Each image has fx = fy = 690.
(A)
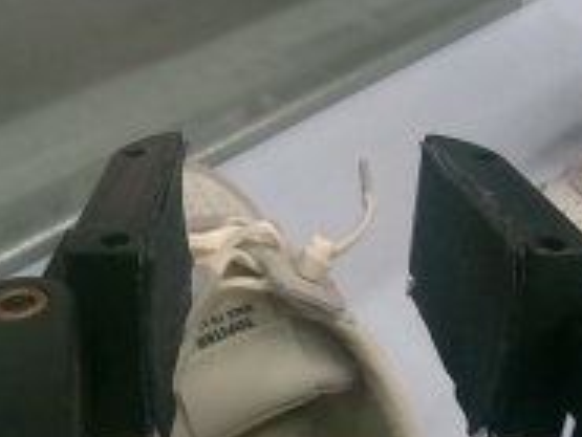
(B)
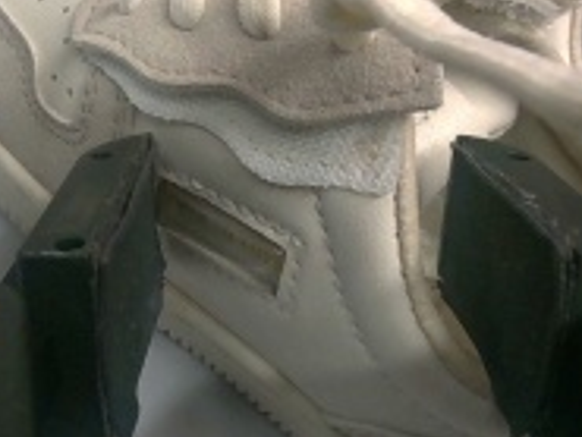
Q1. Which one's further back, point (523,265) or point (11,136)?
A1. point (11,136)

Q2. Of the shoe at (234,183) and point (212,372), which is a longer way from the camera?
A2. point (212,372)

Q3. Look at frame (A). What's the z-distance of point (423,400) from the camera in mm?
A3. 228 mm

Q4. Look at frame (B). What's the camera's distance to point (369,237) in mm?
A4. 82 mm

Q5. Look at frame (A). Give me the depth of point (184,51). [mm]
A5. 340 mm

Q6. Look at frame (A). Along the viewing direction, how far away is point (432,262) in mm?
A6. 97 mm

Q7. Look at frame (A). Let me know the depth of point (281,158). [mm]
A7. 299 mm

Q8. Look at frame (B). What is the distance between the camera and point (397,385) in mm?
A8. 88 mm

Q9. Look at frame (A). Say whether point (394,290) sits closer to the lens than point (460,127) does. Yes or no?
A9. yes

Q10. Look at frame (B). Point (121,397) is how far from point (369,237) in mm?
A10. 34 mm

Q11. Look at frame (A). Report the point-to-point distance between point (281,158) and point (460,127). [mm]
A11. 91 mm

